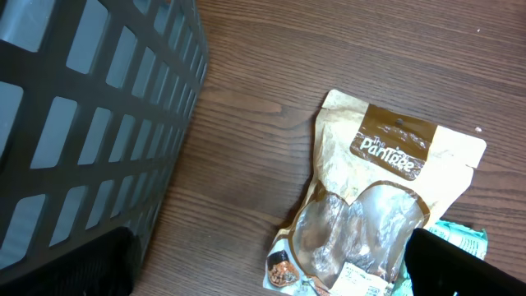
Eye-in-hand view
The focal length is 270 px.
Relative to the jaws, the side-to-side position of the label located at (x=393, y=139) is 5.0 inches right.
For the fingertips to be even with the label located at (x=393, y=139), the arm must advance 6.7 inches.
